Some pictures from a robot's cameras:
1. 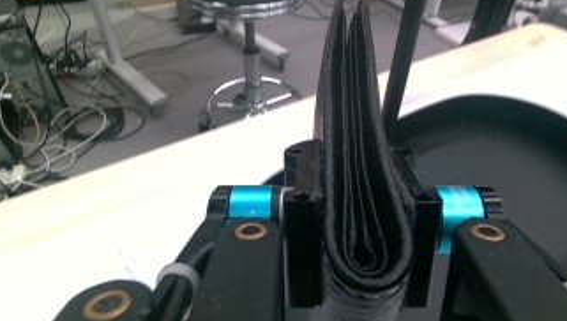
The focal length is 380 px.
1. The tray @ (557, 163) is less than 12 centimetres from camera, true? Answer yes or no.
no
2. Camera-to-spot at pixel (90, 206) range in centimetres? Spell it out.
twenty-eight centimetres
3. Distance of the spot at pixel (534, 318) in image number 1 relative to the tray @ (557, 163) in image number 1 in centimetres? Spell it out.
thirty-one centimetres
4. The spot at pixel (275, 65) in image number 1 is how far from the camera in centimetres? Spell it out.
one hundred seventy-three centimetres
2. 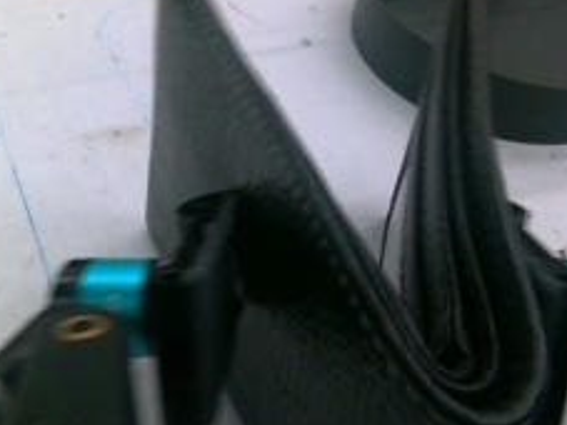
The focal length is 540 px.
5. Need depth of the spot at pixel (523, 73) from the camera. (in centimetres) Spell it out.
twenty-eight centimetres
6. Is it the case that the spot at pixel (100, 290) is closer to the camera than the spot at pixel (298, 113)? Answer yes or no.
yes
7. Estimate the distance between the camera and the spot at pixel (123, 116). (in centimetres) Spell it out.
twenty-two centimetres
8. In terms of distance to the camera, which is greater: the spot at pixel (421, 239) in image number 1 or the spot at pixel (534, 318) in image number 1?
the spot at pixel (421, 239) in image number 1
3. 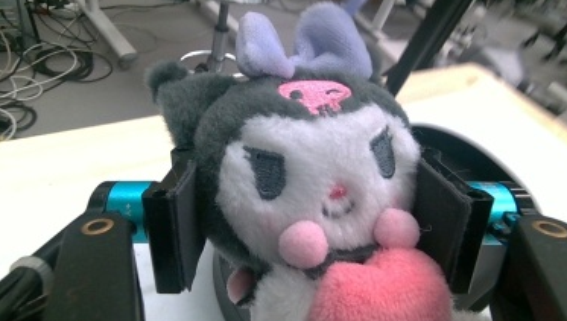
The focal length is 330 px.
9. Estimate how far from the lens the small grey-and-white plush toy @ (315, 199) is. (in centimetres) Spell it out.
eight centimetres
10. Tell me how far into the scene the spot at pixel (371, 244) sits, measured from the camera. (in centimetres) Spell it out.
eight centimetres
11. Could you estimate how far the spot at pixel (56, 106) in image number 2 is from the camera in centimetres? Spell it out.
twenty-two centimetres
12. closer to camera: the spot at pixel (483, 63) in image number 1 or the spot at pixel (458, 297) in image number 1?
the spot at pixel (458, 297) in image number 1
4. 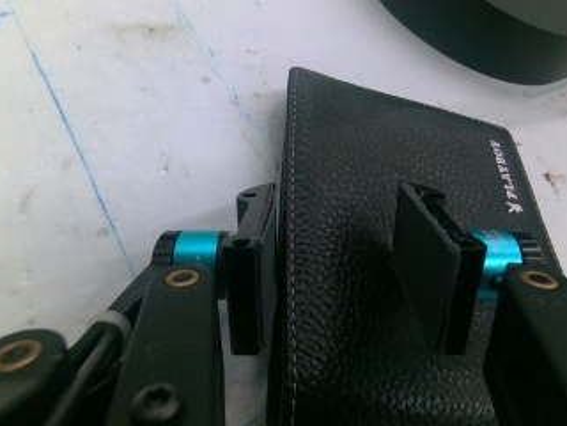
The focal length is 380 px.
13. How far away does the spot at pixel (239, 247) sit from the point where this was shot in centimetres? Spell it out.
seven centimetres
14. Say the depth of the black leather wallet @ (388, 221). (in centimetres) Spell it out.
ten centimetres
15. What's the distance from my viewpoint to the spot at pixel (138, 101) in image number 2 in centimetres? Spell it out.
twenty-three centimetres
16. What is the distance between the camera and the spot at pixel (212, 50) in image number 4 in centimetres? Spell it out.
fifteen centimetres
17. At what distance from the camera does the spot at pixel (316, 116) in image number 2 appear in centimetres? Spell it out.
twenty-three centimetres
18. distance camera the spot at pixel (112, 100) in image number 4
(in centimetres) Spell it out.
twelve centimetres
